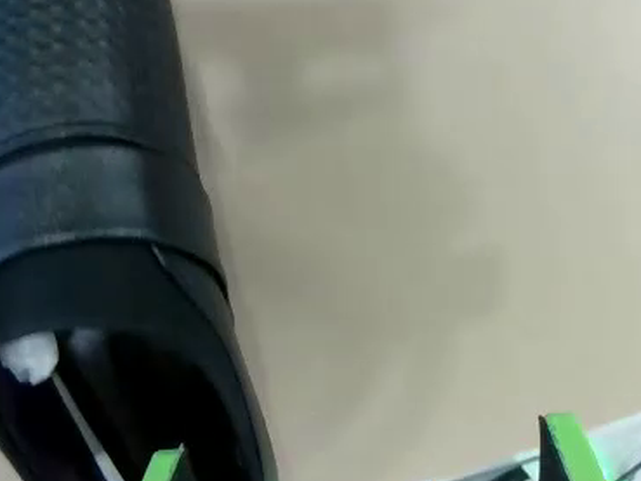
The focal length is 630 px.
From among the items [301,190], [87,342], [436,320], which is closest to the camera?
[87,342]

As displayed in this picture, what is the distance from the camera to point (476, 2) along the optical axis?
217 millimetres

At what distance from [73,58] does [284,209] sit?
10.4 cm

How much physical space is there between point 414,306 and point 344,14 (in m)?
0.114

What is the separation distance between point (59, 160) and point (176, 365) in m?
0.053

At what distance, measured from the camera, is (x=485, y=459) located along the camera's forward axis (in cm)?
27.5

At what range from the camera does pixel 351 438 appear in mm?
256

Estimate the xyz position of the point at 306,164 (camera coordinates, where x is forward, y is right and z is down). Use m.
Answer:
(0.222, -0.005, -0.027)

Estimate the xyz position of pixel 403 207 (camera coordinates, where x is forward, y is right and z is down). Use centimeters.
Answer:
(23.3, 3.1, -1.2)

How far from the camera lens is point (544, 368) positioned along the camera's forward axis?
0.877 feet

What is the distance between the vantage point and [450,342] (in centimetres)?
25.3

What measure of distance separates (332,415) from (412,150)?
0.111 metres

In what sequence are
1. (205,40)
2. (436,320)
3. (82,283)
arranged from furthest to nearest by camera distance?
(436,320) > (205,40) > (82,283)

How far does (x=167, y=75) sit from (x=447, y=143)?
11.4 cm

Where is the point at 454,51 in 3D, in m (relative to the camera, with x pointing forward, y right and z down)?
(0.221, 0.048, -0.070)

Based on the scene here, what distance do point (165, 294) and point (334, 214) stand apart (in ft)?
0.355

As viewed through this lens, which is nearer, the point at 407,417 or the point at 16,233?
the point at 16,233

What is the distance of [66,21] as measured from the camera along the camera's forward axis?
137 millimetres

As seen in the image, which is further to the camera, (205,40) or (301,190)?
(301,190)

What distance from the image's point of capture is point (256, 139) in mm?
216

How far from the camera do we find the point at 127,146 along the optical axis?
136 millimetres

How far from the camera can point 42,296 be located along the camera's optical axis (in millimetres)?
119

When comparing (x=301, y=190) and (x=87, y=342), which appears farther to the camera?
(x=301, y=190)
